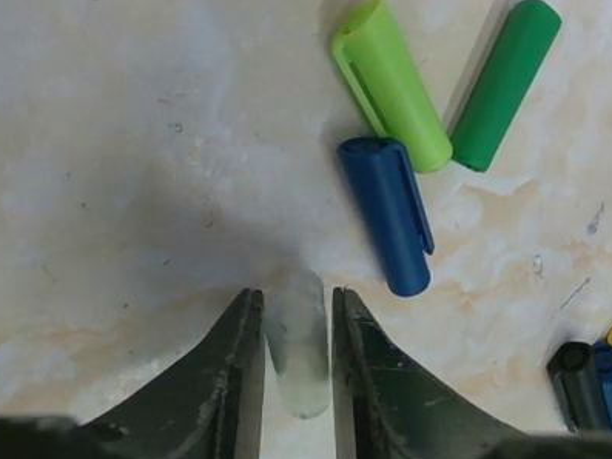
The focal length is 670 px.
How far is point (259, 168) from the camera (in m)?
0.145
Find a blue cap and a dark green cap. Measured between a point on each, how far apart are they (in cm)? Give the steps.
Blue cap: pixel (386, 213), depth ≈ 15.1 cm
Dark green cap: pixel (507, 82), depth ≈ 15.9 cm
Difference in the image plane ≈ 4.4 cm
Depth difference = 15.9 - 15.1 = 0.8 cm
Distance = √(difference in the image plane² + depth difference²) = √(4.4² + 0.8²) = 4.5 cm
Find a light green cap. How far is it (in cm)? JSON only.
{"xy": [392, 82], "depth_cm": 14.2}
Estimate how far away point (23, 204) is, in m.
0.124
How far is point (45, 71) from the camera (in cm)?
11.9
